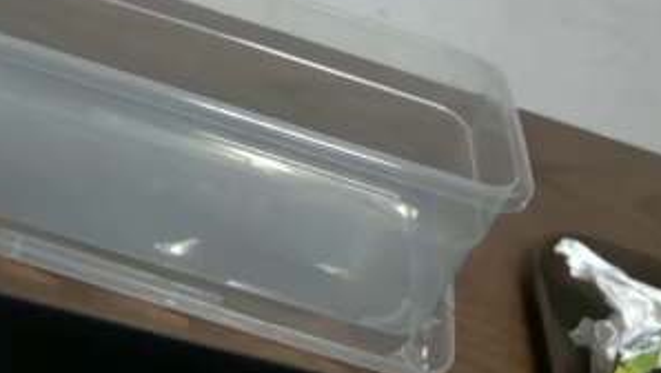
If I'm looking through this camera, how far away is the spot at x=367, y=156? 27.9 cm
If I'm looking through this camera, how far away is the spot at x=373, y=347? 33.9 cm
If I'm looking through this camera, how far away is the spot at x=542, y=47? 60.5 cm
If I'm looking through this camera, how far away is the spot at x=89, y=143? 29.6 cm
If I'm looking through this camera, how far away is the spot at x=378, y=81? 39.0 cm
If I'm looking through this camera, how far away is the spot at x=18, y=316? 24.8 cm
